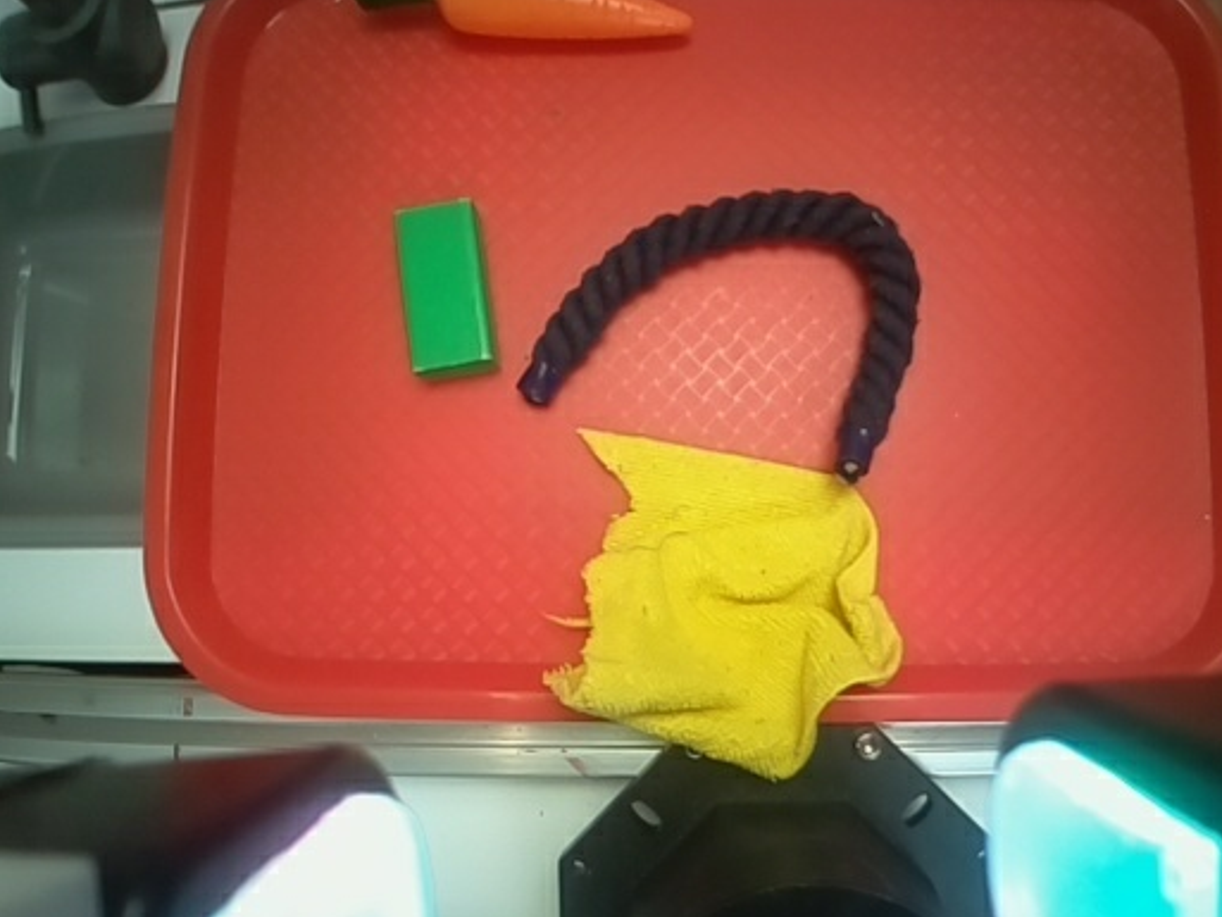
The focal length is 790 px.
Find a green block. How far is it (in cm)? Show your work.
Pixel: (446, 287)
Endpoints: (434, 206), (455, 374)
Size in pixels = √((455 − 434)² + (374 − 206)²) = 169 px
True size ≈ 6.1 cm
Depth = focal length × true size ÷ size in pixels = 790 × 6.1 ÷ 169 = 28.5 cm
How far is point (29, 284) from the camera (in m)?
0.284
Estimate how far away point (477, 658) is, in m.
0.276
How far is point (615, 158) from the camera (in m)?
0.289
